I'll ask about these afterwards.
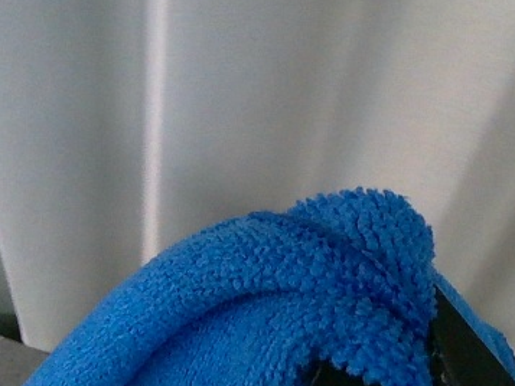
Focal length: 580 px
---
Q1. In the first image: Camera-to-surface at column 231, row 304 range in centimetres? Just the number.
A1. 9.6

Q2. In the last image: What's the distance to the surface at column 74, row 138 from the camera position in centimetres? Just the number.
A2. 46.5

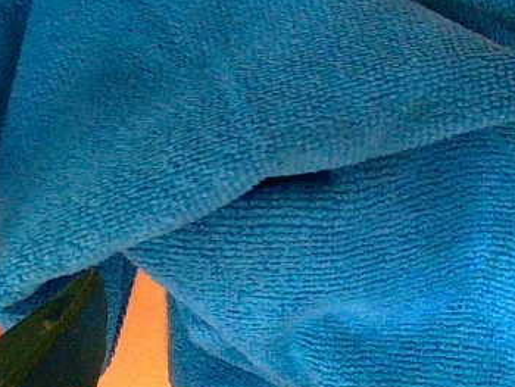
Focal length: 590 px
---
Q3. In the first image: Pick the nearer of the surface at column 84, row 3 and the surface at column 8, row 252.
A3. surface at column 84, row 3

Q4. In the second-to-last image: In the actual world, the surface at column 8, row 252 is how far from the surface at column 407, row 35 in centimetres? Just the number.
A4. 41.6

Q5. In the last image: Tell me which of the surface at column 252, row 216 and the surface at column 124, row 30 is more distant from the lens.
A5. surface at column 124, row 30

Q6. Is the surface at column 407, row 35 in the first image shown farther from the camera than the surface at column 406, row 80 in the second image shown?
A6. yes

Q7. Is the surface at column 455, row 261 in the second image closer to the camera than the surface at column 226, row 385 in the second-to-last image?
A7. no

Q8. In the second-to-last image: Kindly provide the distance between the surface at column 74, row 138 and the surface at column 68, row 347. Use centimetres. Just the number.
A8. 36.0

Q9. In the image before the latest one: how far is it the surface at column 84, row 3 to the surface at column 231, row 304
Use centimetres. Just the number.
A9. 32.5

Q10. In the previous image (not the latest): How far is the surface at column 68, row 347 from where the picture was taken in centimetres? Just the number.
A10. 12.8

